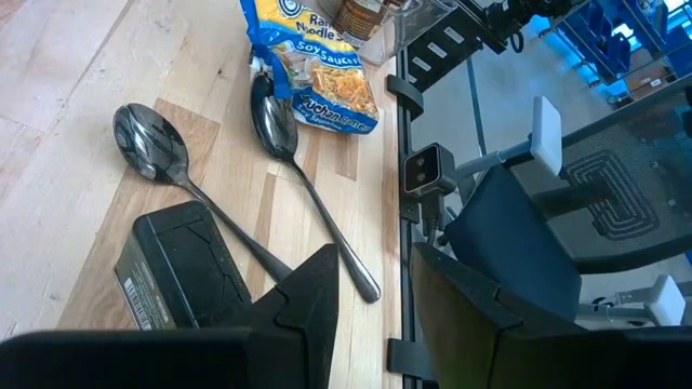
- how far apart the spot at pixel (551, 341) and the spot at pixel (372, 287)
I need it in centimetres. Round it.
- ~26 cm.
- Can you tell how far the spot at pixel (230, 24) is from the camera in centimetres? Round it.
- ~32 cm.
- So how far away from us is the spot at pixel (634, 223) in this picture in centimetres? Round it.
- ~105 cm.
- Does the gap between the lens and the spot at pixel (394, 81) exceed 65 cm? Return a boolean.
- False
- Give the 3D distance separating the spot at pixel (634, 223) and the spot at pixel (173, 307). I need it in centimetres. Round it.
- ~131 cm.
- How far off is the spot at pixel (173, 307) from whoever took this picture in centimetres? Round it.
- ~14 cm.
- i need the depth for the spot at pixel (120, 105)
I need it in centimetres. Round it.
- ~23 cm.
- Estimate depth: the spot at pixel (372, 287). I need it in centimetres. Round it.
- ~29 cm.
